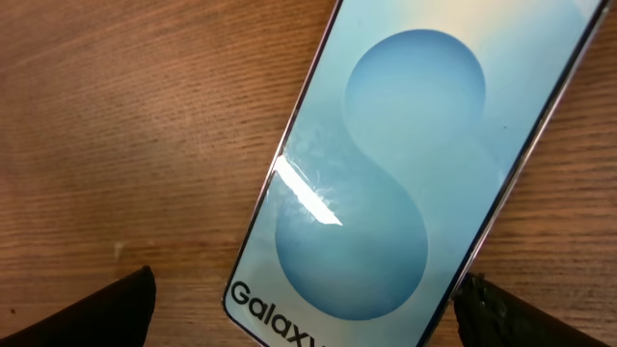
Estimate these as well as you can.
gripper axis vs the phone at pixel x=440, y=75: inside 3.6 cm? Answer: No.
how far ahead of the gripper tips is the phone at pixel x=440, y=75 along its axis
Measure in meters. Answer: 0.024 m.
